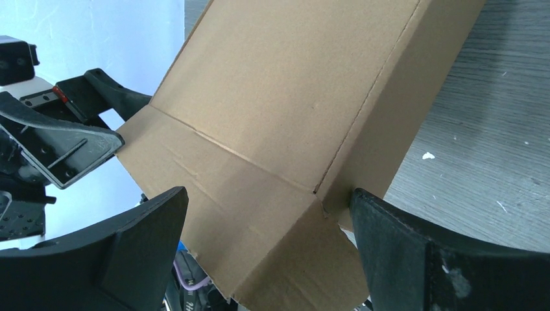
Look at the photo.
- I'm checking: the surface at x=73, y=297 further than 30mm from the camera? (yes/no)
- Yes.
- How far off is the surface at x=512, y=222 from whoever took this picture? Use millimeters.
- 208mm.
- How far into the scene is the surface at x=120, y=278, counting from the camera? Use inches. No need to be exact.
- 3in.
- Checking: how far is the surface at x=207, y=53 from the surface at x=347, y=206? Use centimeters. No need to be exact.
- 19cm.
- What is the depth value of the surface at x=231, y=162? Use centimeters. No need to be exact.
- 18cm.
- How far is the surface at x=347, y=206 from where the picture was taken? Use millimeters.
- 149mm.
